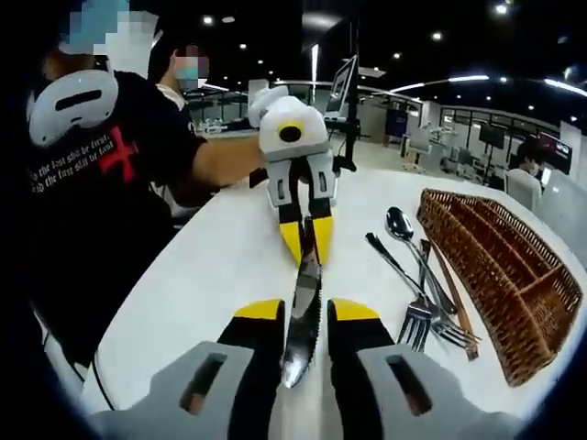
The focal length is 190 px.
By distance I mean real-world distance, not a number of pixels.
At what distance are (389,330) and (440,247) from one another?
16.3cm

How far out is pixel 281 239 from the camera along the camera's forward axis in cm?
25.5

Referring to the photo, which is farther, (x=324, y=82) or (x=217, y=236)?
(x=324, y=82)

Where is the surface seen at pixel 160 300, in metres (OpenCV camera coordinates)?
(-0.147, 0.090, 0.144)

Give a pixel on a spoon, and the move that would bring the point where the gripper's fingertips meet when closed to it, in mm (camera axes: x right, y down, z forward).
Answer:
(400, 224), offset (132, -39, 136)

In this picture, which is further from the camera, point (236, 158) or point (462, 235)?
point (236, 158)

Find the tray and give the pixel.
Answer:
(504, 276)

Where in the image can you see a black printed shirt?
(83, 212)

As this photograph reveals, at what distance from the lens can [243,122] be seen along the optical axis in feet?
6.887

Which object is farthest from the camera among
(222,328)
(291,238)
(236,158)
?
(236,158)

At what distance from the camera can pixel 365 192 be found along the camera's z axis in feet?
1.357

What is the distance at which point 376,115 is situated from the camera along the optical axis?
5021 millimetres

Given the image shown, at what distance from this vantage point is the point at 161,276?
6.76 inches

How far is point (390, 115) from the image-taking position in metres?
4.912

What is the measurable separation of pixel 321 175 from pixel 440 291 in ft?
0.621

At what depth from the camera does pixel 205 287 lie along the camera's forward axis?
17.2 centimetres

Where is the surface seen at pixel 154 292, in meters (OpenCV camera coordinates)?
(-0.161, 0.086, 0.149)

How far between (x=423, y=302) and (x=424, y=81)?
6.021 m

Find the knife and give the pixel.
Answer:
(303, 312)

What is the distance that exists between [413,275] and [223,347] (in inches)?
8.34

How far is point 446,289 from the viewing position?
0.549 ft
